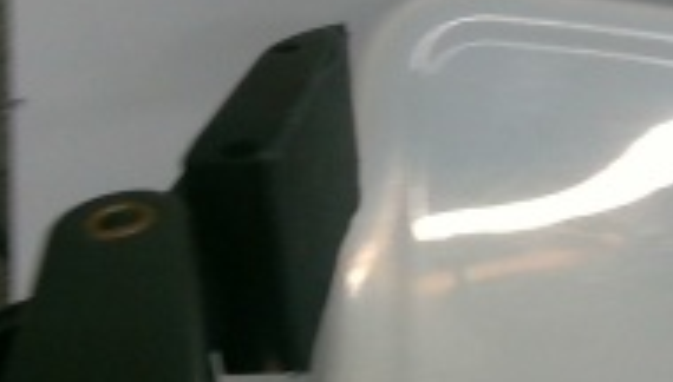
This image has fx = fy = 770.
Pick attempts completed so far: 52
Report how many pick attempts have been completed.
52 pick attempts
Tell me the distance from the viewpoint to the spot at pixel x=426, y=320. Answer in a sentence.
Looking through the camera, the spot at pixel x=426, y=320 is about 20.0 cm away.
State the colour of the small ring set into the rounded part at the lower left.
The ring is a brassy gold colour.
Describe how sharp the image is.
The image is blurry and low in detail.
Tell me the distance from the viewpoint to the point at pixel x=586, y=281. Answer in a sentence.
In this image, the depth of the point at pixel x=586, y=281 is roughly 20.5 cm.
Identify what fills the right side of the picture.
It is a smooth, shiny, translucent plastic-looking object with rounded edges.
